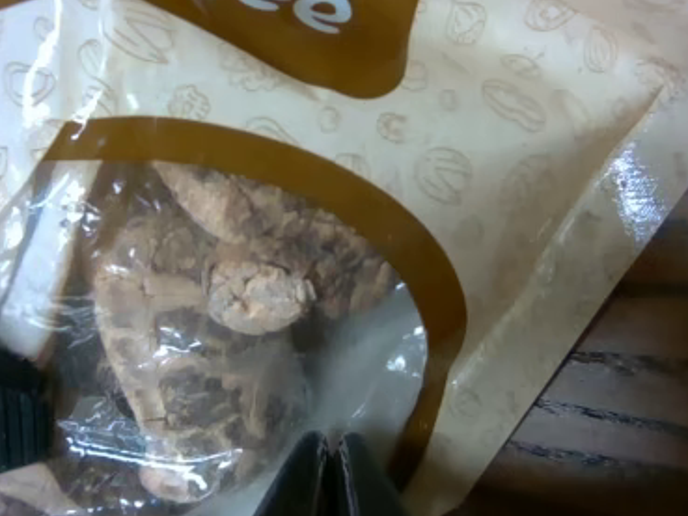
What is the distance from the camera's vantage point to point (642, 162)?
83 millimetres

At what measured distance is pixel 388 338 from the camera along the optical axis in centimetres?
8.8

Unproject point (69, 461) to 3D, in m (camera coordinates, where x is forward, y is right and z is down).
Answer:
(0.089, -0.040, 0.030)

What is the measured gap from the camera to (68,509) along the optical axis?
9.1cm

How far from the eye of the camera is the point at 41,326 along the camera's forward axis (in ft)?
0.283

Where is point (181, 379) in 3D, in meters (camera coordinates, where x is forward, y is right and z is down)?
(0.085, -0.023, 0.017)

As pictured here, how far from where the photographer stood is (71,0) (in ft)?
0.256

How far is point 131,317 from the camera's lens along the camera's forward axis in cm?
8.4

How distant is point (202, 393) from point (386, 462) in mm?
29

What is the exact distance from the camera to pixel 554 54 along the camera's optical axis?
81mm

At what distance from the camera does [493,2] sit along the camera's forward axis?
0.265 feet

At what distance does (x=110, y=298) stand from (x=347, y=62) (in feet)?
0.152

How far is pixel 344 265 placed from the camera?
85 mm

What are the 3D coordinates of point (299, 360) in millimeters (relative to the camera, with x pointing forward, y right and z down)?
(87, -6, 15)

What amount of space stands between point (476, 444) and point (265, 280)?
40 mm

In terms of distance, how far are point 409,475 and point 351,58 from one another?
6.1 cm

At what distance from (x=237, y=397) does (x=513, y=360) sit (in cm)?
4.0
